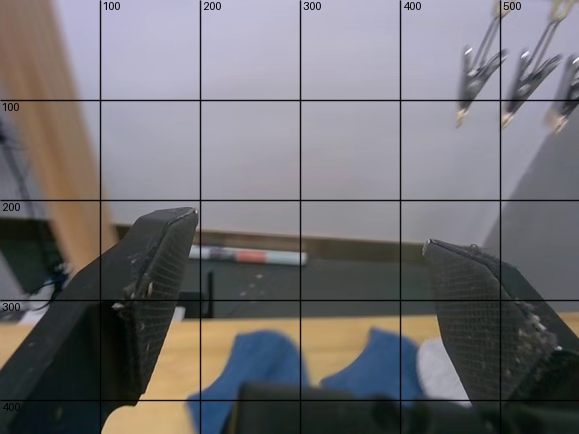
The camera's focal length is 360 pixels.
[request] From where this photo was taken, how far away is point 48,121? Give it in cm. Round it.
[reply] 23 cm from the camera.
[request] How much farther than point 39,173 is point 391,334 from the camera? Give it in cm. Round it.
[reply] Something like 8 cm.
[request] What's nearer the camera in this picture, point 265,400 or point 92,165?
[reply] Point 265,400, by the look of it.
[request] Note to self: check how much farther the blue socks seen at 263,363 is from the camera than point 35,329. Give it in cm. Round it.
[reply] Estimated 24 cm.
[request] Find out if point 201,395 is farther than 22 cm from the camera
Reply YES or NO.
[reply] YES
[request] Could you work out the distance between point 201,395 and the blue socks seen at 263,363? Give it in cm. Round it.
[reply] Around 6 cm, point to point.
